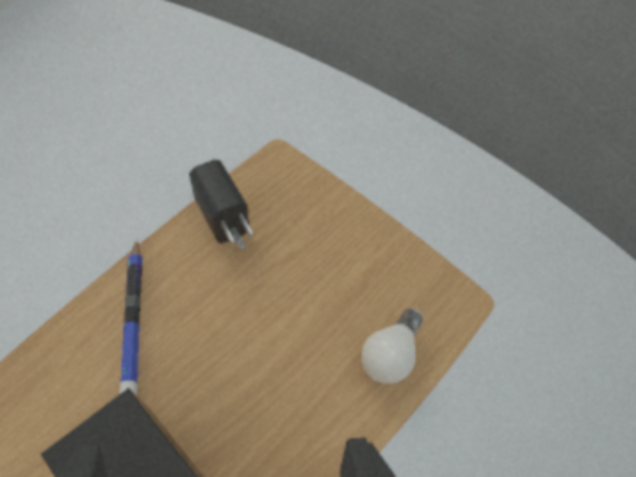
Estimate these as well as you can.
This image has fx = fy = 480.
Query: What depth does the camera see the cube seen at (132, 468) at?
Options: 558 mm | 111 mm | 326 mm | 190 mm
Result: 190 mm
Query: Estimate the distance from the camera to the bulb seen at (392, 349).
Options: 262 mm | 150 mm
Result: 262 mm
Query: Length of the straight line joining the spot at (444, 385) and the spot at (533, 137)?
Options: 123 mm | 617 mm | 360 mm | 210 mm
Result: 360 mm
